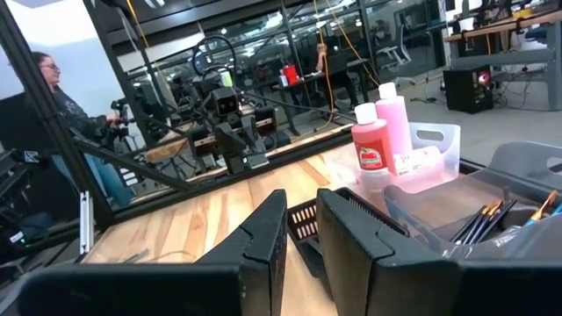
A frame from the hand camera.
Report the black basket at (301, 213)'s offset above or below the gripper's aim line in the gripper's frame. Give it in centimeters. Go 16.9 cm down.
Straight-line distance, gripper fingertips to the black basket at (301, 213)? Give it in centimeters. 32.1 cm in a straight line.
